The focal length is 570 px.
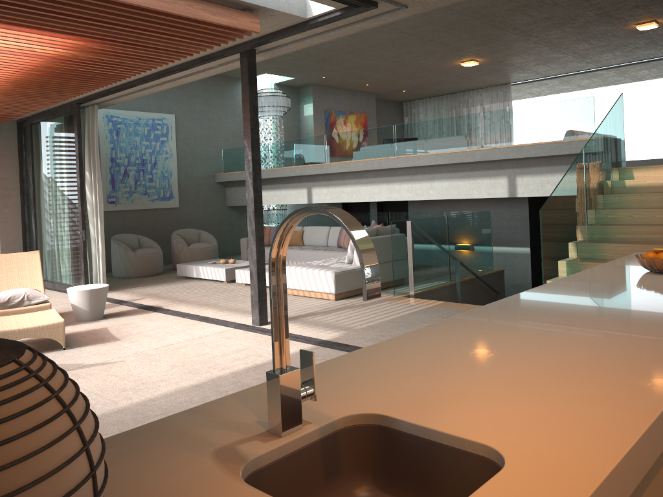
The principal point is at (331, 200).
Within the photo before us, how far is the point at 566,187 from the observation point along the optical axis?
6.30 meters

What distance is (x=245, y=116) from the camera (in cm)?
608

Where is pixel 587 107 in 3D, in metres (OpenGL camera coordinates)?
(3.50, 1.27, -7.82)

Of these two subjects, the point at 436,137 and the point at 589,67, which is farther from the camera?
the point at 589,67

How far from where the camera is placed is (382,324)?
5899mm

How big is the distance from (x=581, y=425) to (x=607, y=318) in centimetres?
96

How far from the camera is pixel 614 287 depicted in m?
2.52

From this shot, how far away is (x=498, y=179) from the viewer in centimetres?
884

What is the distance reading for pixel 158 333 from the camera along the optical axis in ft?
19.8

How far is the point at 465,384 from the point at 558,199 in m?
5.26

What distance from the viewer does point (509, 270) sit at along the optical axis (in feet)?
34.6

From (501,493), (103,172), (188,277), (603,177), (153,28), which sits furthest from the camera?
(103,172)

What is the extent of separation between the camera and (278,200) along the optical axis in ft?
40.5

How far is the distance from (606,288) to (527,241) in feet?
26.7

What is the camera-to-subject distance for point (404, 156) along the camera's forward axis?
31.7ft

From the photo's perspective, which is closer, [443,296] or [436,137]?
[443,296]

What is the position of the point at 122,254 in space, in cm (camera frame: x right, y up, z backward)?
(-379, -98, -1038)

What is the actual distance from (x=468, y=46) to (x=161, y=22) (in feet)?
28.5

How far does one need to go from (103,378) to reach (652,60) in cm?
1435

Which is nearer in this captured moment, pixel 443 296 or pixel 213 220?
pixel 443 296

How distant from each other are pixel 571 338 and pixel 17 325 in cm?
528

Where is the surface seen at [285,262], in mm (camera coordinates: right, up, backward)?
(-92, -123, -1136)

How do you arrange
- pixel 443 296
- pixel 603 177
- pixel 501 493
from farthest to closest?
1. pixel 443 296
2. pixel 603 177
3. pixel 501 493
